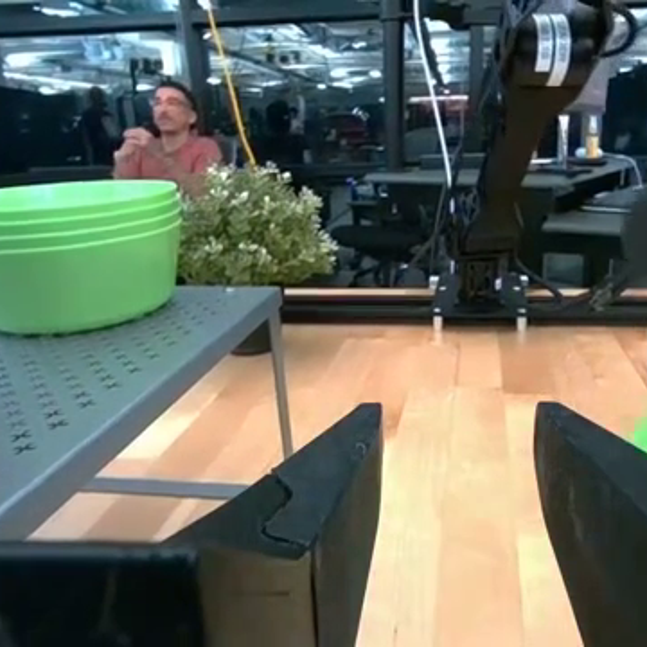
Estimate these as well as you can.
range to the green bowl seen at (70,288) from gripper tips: 25 centimetres
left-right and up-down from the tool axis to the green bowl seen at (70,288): 17 centimetres left; 2 centimetres down
